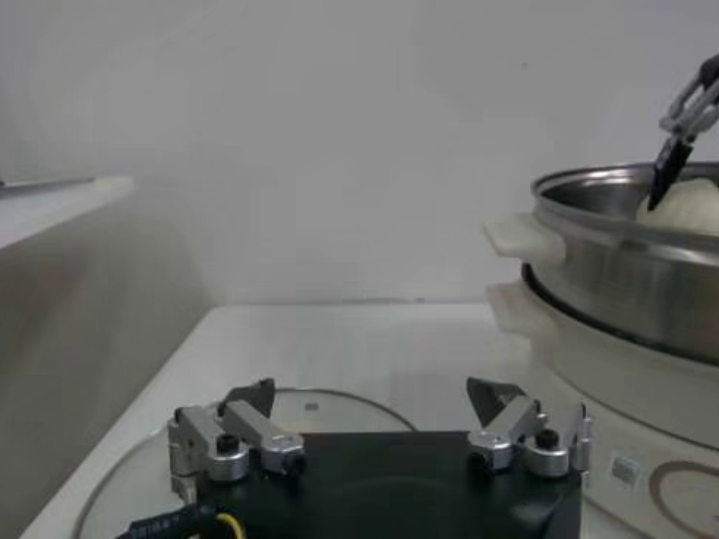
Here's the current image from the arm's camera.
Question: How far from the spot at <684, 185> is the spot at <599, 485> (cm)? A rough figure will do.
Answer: about 25cm

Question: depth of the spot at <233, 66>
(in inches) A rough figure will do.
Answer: about 25in

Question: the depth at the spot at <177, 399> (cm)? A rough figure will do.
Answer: about 51cm

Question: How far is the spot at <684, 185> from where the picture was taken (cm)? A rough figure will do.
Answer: about 40cm

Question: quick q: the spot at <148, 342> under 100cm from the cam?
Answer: yes

